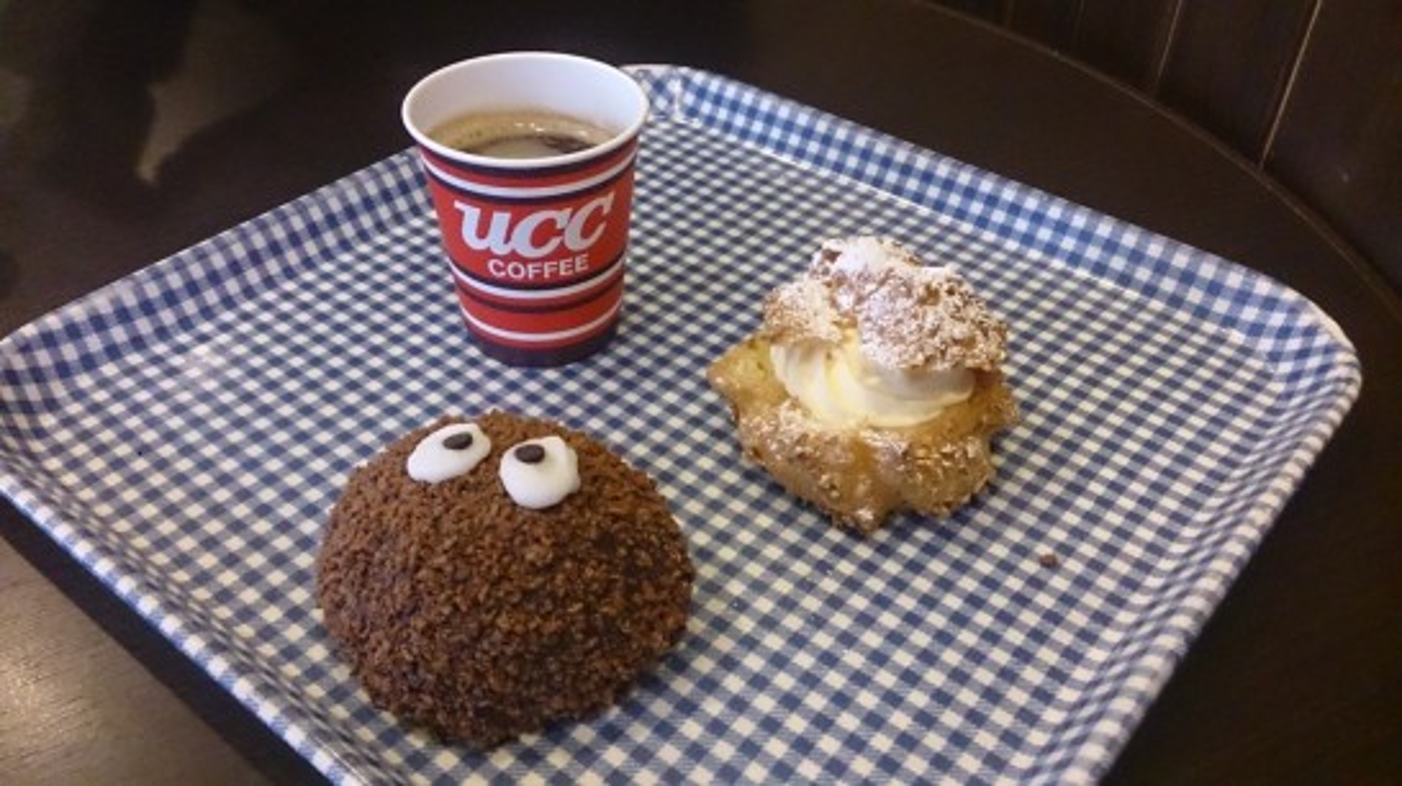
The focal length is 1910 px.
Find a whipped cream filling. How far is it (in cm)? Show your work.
Location: (864, 386)
Edge pixels: (774, 368), (964, 399)
Size in the image = sqrt((964 - 774)^2 + (399 - 368)^2) = 193 px
Actual size: about 5.2 cm
Distance = focal length * actual size / size in the image = 1910 * 5.2 / 193 = 51.5 cm
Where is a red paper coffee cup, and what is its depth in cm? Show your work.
Location: (532, 204)
Edge pixels: (519, 52), (548, 363)
Size in the image = sqrt((548 - 519)^2 + (363 - 52)^2) = 312 px
Actual size: about 8.9 cm
Distance = focal length * actual size / size in the image = 1910 * 8.9 / 312 = 54.5 cm
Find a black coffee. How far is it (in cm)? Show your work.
Location: (519, 134)
Edge pixels: (430, 134), (612, 137)
Size in the image = sqrt((612 - 430)^2 + (137 - 134)^2) = 182 px
Actual size: about 5.4 cm
Distance = focal length * actual size / size in the image = 1910 * 5.4 / 182 = 56.7 cm
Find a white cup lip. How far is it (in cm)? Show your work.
Location: (525, 163)
Edge pixels: (401, 116), (648, 109)
Size in the image = sqrt((648 - 401)^2 + (116 - 109)^2) = 247 px
Actual size: about 6.9 cm
Distance = focal length * actual size / size in the image = 1910 * 6.9 / 247 = 53.4 cm
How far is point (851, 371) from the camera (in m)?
0.516
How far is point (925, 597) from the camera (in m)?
0.491
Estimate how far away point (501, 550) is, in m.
0.452
